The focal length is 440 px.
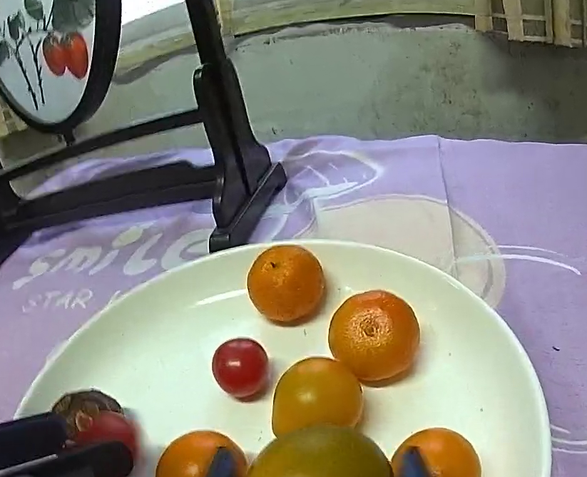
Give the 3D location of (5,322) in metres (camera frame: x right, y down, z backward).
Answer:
(-0.264, 0.060, -0.335)

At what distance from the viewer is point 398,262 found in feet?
0.790

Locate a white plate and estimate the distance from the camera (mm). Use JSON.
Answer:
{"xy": [147, 361], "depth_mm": 243}

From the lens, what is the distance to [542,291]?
22.4 centimetres

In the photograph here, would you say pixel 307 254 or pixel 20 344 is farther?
pixel 20 344

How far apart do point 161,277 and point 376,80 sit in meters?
0.778

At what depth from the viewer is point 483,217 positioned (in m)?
0.296

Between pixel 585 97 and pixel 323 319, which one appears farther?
pixel 585 97

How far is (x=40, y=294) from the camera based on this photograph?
1.158ft

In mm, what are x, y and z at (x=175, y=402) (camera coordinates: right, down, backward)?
(-64, 84, -215)

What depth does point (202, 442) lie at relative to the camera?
5.92 inches

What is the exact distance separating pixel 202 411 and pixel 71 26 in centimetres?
31.4

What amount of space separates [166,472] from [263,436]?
2.15 inches

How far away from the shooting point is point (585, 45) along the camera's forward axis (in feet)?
1.933

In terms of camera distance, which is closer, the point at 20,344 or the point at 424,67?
the point at 20,344

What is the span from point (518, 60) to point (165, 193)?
77.2cm

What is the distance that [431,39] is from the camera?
82.1cm

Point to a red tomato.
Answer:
(111, 432)

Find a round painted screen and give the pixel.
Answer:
[47,4]

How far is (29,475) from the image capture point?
95 mm
